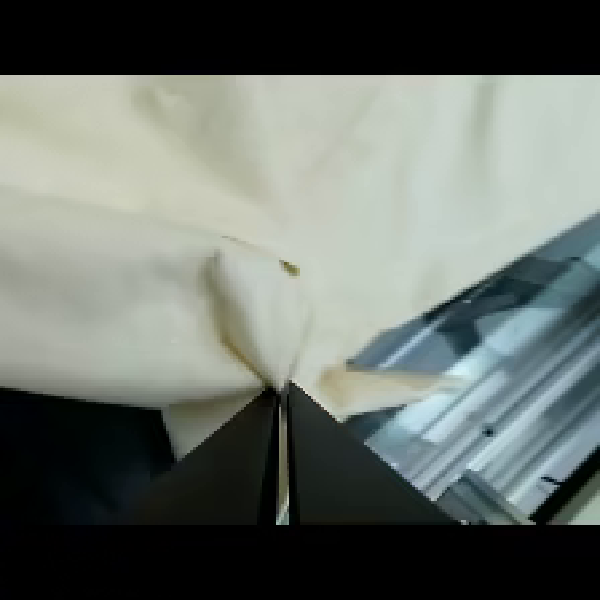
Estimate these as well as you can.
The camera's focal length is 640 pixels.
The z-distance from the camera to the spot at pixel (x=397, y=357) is 336 mm.
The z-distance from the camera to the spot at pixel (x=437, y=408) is 392 mm.
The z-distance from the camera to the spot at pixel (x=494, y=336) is 383 mm.
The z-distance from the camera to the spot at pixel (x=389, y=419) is 361 mm.
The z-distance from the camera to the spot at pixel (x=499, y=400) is 445 mm.
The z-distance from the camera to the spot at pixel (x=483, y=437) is 448 mm.
